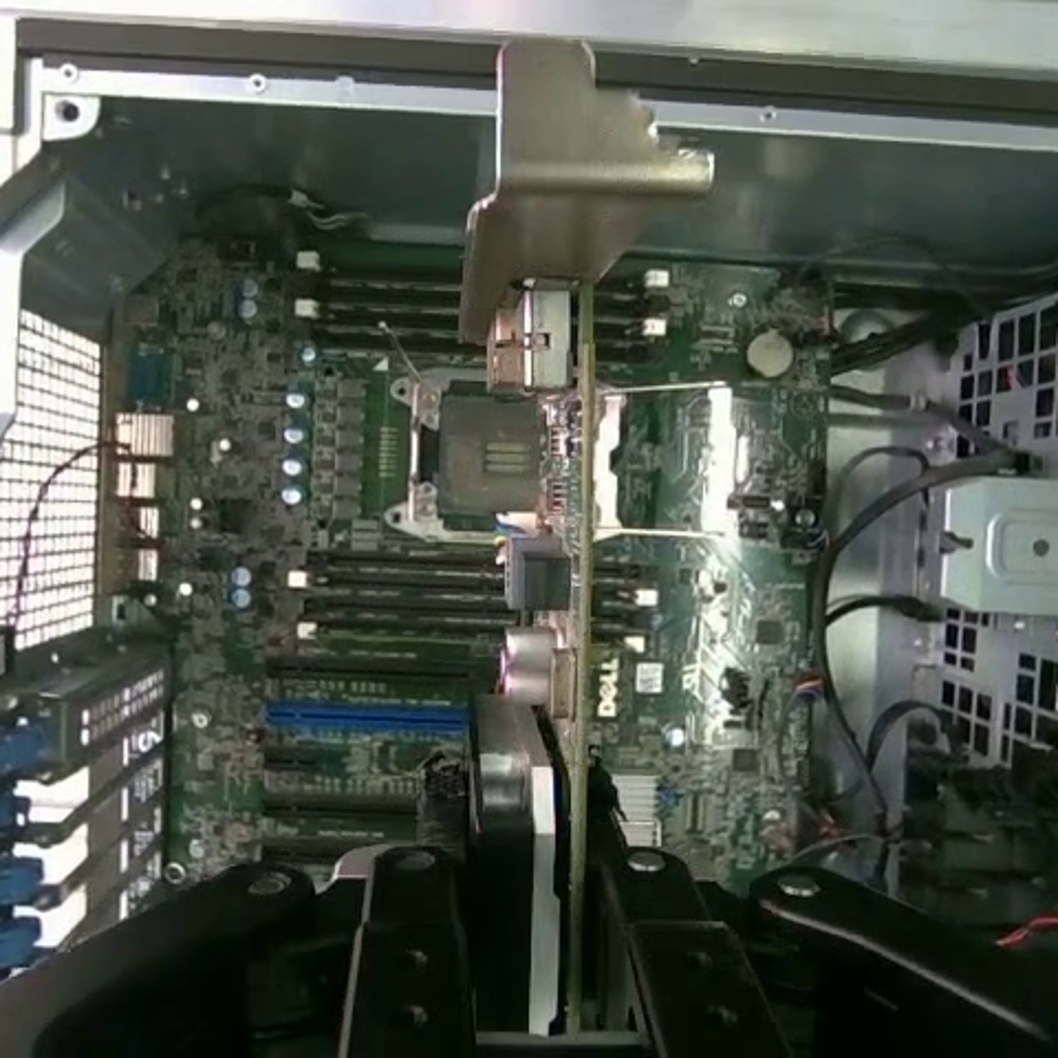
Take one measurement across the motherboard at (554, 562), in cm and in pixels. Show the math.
True size ~ 29.1 cm
Edge pixels: (137, 554), (805, 567)
Size in pixels = sqrt((805 - 137)**2 + (567 - 554)**2) = 668 px
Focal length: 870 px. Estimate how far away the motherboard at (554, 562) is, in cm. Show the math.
Depth = focal length * true size / size in pixels = 870 * 29.1 / 668 = 37.9 cm
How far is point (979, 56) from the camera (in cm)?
39.0
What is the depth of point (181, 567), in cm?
37.8
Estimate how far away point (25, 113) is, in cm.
22.9
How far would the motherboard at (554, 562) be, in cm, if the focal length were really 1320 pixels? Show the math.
Depth = focal length * true size / size in pixels = 1320 * 29.1 / 668 = 57.5 cm
